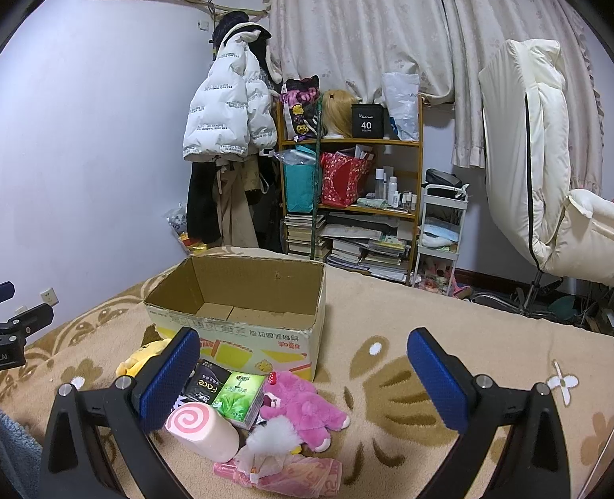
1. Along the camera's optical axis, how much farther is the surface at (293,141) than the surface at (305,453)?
0.930 meters.
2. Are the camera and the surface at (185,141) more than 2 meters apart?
No.
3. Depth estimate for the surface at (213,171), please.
1.152 meters.
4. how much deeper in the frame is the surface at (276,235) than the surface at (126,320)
0.999 meters.
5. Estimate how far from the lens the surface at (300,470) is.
0.173 meters.
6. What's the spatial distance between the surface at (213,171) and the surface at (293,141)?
0.432 meters.
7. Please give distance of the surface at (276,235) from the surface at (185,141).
0.720 meters.
